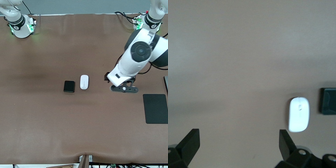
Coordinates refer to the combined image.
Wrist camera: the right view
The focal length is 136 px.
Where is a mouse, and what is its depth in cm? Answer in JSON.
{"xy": [299, 114], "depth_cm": 40.3}
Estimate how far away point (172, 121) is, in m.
0.408
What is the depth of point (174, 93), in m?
0.392
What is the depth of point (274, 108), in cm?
41.6
